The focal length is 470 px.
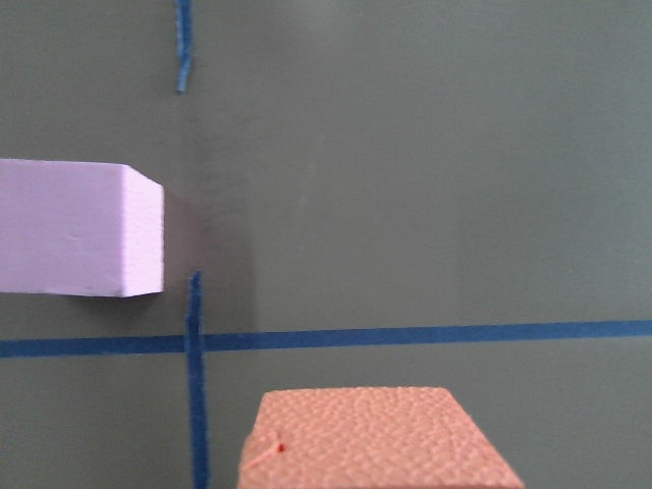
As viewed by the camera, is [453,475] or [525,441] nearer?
[453,475]

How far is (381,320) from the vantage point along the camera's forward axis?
0.279 m

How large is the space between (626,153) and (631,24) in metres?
0.084

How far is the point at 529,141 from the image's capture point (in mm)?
292

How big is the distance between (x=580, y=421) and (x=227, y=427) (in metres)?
0.210

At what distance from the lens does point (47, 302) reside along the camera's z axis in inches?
10.45

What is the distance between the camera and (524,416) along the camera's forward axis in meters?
0.282

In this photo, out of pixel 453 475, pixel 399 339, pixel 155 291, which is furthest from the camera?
pixel 399 339

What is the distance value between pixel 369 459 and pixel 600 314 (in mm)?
253

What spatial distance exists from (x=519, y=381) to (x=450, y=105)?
172 mm

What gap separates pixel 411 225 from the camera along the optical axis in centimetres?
28.3

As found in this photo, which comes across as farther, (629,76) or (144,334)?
(629,76)

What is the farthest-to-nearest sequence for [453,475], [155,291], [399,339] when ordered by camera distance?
[399,339]
[155,291]
[453,475]

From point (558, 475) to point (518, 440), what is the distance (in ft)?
0.108

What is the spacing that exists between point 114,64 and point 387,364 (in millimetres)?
237

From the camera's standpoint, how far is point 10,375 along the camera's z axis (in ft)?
0.858

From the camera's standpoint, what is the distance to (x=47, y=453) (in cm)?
26.1

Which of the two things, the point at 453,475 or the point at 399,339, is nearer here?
the point at 453,475

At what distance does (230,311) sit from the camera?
0.273 m

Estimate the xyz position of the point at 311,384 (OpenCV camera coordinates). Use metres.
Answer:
(-0.009, 0.080, 0.274)

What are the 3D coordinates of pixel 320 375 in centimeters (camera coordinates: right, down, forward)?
(-0.3, 7.5, 27.4)

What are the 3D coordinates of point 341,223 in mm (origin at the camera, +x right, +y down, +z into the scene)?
(9, -14, 280)

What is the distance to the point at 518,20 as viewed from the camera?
0.295 metres
